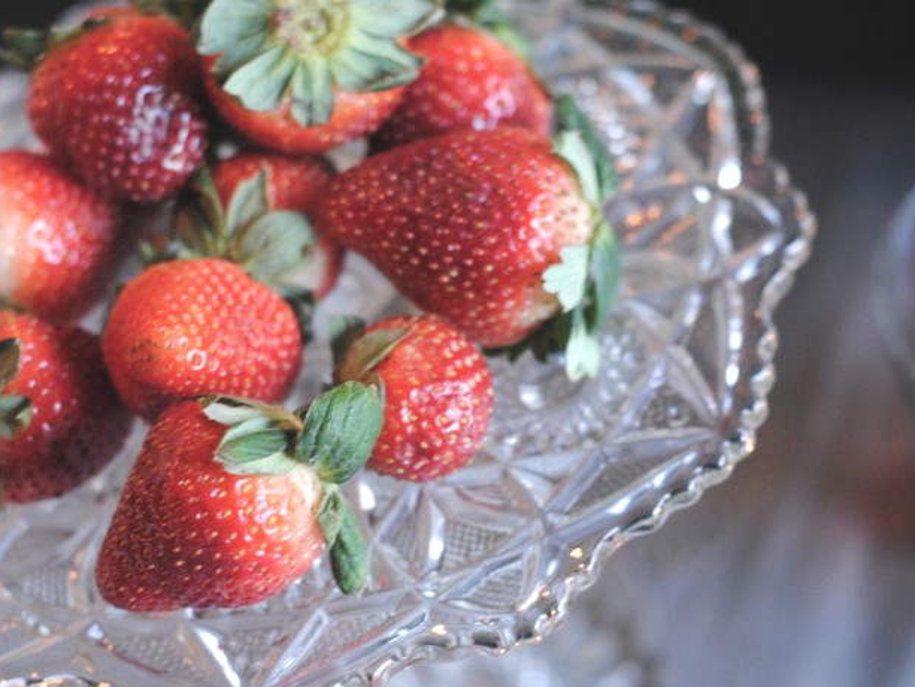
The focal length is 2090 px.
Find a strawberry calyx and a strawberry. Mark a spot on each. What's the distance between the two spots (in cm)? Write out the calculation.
Strawberry calyx: pixel (581, 260), depth ≈ 31.5 cm
Strawberry: pixel (493, 233), depth ≈ 31.3 cm
Gap across the image ≈ 1.4 cm
Depth gap = 31.5 - 31.3 = 0.2 cm
Straight-line distance = √(gap across the image² + depth gap²) = √(1.4² + 0.2²) = 1.4 cm
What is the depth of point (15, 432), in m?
0.305
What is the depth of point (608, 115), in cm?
37.4
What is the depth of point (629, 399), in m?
0.330
